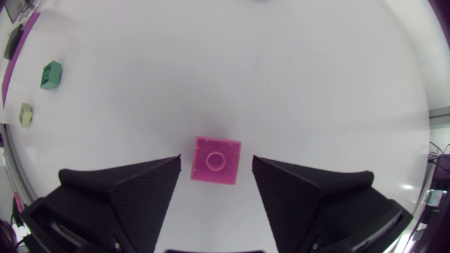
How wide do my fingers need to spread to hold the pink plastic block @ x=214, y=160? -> 3.1 cm
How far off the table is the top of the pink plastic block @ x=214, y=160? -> 2.1 cm
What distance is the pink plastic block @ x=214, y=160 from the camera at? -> 10.9 cm
